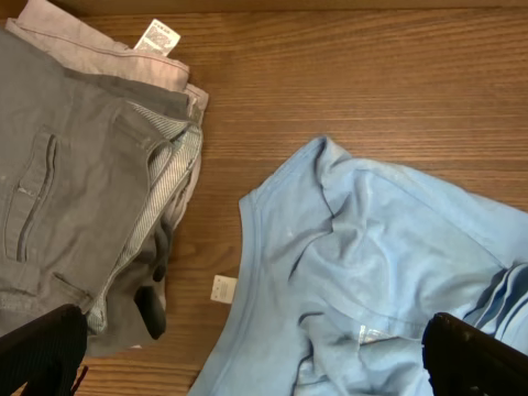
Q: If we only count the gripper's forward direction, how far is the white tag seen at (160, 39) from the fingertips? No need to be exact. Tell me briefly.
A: Approximately 0.36 m.
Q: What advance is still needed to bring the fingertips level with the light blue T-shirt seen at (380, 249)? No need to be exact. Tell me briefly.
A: Close to 0.22 m.
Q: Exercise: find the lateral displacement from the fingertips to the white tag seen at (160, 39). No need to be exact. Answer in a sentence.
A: That's 0.11 m left.
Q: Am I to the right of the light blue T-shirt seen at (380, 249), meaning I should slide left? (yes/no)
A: No.
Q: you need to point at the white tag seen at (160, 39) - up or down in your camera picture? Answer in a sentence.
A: The answer is up.
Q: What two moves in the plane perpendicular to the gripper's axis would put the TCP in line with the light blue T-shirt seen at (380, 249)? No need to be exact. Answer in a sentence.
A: Go 0.12 m right and 0.13 m down.
